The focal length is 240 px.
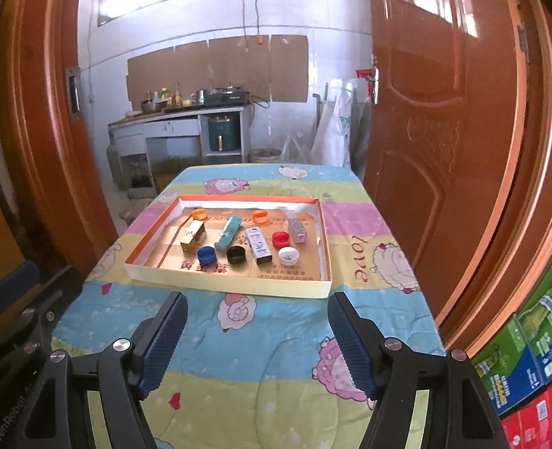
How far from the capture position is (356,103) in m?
1.874

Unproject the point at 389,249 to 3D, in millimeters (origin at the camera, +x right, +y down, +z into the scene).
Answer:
(203, 43, 397)

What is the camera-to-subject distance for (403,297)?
0.304 meters

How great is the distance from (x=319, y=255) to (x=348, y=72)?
213.9 centimetres

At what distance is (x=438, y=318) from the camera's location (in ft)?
1.864

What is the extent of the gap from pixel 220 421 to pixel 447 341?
0.689 metres

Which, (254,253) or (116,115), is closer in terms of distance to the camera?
(254,253)

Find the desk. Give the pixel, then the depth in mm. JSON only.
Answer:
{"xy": [264, 339], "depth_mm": 256}

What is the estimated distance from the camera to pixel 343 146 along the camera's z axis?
4.871ft

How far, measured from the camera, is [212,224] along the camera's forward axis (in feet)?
1.466

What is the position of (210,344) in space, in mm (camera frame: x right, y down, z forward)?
(-73, 137, 246)

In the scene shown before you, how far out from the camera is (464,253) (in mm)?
474

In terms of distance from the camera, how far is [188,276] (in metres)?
0.304

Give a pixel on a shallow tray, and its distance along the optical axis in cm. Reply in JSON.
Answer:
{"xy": [225, 278], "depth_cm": 29.9}

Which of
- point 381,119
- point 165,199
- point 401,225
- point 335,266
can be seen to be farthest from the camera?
point 381,119

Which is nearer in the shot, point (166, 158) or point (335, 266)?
point (335, 266)

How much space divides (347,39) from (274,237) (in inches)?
87.15

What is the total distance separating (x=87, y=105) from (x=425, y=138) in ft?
10.289

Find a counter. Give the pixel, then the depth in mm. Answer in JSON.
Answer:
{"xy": [181, 117], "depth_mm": 1623}

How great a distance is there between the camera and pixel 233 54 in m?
1.770
